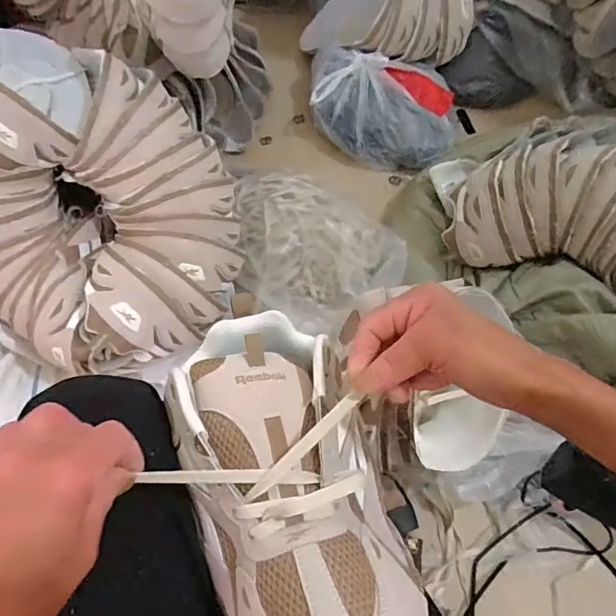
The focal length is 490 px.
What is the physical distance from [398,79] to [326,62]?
0.428 ft

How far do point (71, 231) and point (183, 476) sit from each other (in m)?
0.499

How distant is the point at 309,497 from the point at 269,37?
0.968 m

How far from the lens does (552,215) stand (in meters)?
0.618

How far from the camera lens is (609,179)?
1.990ft

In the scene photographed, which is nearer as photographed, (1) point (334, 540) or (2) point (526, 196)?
(1) point (334, 540)

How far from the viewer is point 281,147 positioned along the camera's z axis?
90.4 cm

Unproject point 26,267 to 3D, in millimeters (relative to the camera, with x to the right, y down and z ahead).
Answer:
(-360, -52, 622)

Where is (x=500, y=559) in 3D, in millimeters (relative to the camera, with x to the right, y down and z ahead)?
(248, 323, 626)

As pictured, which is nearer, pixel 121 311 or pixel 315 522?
pixel 315 522

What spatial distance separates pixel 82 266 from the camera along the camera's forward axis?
61.9 centimetres

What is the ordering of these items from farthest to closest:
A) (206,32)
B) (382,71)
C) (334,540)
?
(382,71) → (206,32) → (334,540)

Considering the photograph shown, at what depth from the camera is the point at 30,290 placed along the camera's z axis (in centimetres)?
61.8

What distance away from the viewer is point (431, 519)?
0.643 metres

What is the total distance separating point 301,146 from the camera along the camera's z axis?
35.59 inches

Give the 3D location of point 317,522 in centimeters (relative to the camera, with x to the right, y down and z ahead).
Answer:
(0.6, 12.0, 27.2)

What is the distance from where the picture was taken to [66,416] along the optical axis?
246 millimetres

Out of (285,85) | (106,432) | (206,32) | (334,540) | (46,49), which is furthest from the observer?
(285,85)

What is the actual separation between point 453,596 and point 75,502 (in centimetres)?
56.3

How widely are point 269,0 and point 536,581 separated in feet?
3.578

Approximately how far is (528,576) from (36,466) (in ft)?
2.090

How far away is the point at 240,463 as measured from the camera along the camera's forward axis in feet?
0.941
